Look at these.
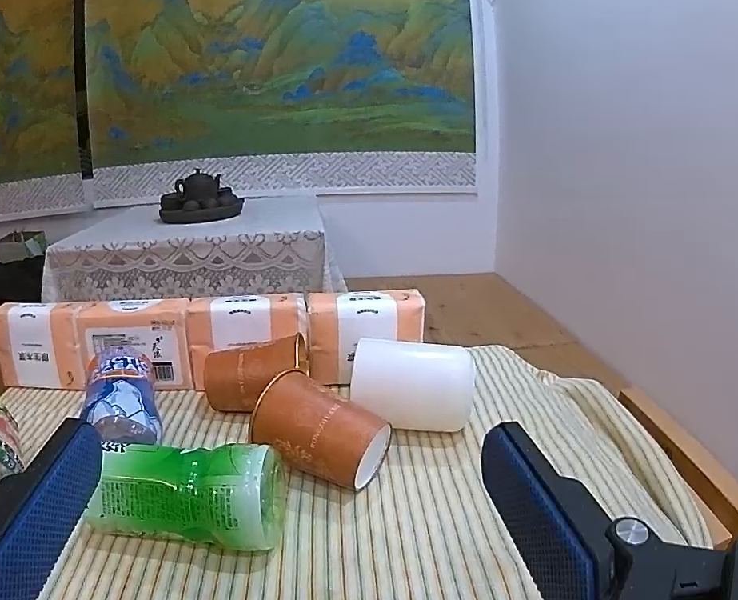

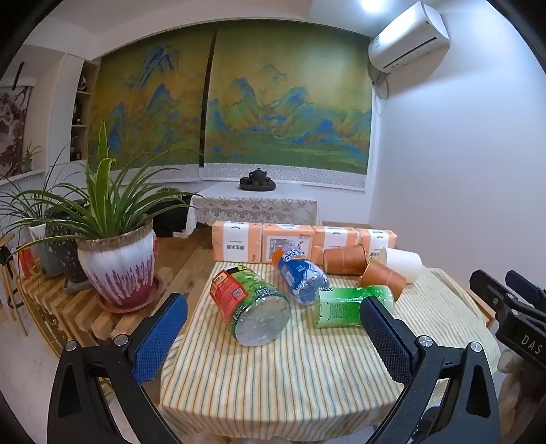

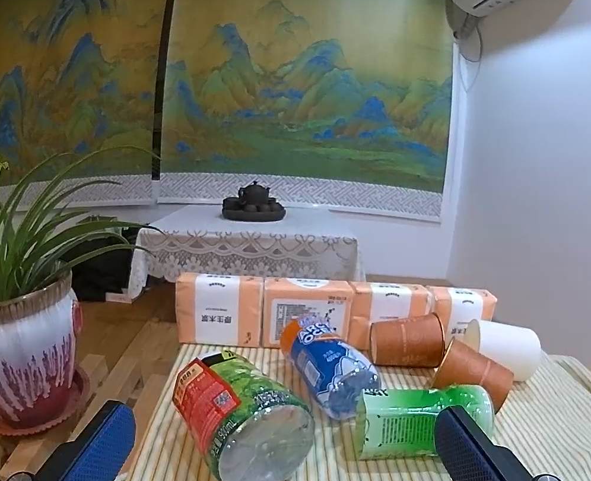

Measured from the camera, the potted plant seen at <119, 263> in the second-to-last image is 24.7 cm away.
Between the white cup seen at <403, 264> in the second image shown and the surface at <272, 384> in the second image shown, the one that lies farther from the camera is the white cup seen at <403, 264> in the second image shown.
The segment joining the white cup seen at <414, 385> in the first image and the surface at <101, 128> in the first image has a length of 170.0 cm.
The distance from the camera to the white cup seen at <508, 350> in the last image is 37.8 cm.
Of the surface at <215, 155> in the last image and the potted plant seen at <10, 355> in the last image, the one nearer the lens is the potted plant seen at <10, 355> in the last image.
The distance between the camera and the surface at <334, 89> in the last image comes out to 168.7 cm.
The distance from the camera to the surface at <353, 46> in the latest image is 163.9 cm.
